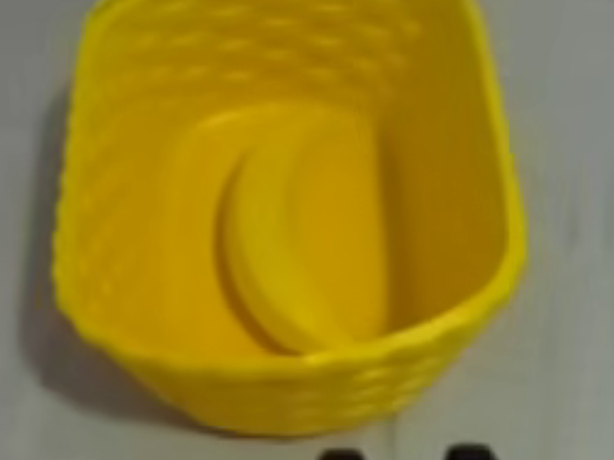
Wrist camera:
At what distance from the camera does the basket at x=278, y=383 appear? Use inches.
14 in
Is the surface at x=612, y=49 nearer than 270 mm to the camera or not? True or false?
false
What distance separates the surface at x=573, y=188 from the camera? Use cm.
54 cm
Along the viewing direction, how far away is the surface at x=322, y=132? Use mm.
544 mm
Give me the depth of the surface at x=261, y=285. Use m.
0.48 m
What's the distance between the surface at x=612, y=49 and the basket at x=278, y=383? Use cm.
37 cm
